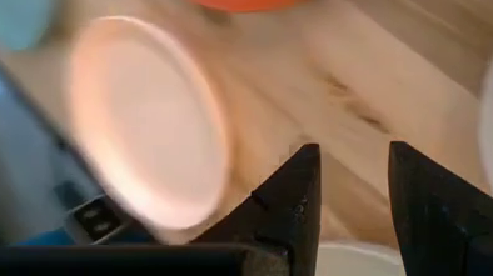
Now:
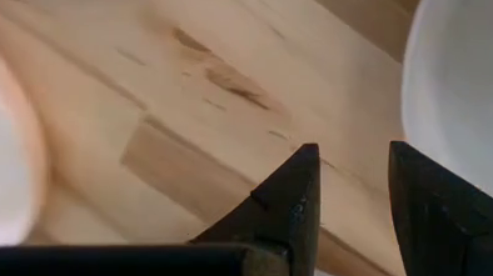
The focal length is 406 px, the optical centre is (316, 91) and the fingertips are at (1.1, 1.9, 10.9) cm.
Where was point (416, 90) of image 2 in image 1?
out of view
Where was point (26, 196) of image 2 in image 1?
[216, 186]
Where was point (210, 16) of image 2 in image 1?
[352, 67]
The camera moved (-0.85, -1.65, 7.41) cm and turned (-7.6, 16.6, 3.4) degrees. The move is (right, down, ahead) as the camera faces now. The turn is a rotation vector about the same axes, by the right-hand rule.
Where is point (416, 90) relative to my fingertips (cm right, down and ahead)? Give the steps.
Same point in image 1: out of view, so can't triangulate
Depth ≈ 15.6 cm
Right of the camera = (x - centre x) × depth / focal length = (416 - 316) × 15.6 / 406 = 3.8 cm
Down from the camera = (y - centre y) × depth / focal length = (90 - 91) × 15.6 / 406 = 0.0 cm
Offset = (right, down, depth) - fingertips = (3.8, 0.0, 15.6) - (1.1, 1.9, 10.9) = (2.7, -1.9, 4.7) cm
Between the fingers? no
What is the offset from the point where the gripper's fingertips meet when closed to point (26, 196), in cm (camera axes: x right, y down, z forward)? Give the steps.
Same point in image 1: (216, 186)
Lens distortion: small
With the camera's turn undone = (216, 186) rotated by (7.6, -16.6, -3.4) degrees = (87, 148)
Disparity in x = 87 - 26 = 61 px
Pixels from centre = 87 - 316 = -229 px
Depth = (focal length × move right - pixels from centre × move ahead) / disparity = (406 × (-0.85) - (-229) × 7.41) / 61 = (-345.1 - (-1696.89)) / 61 = 1351.79 / 61 = 22.2 cm
Right of the camera ≈ -16.0 cm
Down from the camera ≈ 5.8 cm
Offset = (right, down, depth) - fingertips = (-16.0, 5.8, 22.2) - (1.1, 1.9, 10.9) = (-17.1, 3.9, 11.3) cm
Between the fingers? no
